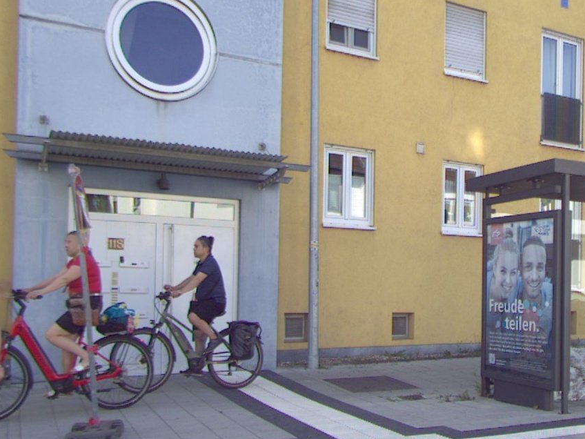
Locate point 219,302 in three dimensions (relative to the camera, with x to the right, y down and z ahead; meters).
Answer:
(-0.86, 0.96, 8.28)

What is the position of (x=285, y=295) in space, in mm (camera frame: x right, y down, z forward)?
(-94, 1160, 10809)

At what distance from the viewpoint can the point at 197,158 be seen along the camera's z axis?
9600 mm

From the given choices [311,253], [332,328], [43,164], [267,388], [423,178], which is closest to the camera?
[267,388]

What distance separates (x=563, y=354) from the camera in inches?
304

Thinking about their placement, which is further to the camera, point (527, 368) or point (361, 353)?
point (361, 353)

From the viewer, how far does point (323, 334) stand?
11019 mm

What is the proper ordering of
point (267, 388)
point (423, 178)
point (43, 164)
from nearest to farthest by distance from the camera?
point (267, 388)
point (43, 164)
point (423, 178)

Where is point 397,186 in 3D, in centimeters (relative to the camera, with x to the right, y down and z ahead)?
(183, -56, 1175)

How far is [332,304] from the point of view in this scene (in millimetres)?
11141

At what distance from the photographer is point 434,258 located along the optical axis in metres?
12.0

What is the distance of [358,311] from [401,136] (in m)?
3.05

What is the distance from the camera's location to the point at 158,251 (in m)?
9.63

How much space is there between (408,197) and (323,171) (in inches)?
64.7

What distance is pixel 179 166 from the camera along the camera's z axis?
9762mm

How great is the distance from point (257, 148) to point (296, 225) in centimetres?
215

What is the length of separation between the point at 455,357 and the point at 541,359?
3.86 metres

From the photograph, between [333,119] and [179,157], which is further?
[333,119]

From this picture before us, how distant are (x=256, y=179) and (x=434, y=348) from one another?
4291mm

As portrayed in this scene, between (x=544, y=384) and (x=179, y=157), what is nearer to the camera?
(x=544, y=384)

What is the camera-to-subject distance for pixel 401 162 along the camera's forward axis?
11799mm

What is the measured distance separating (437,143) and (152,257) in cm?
549

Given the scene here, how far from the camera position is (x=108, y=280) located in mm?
7016
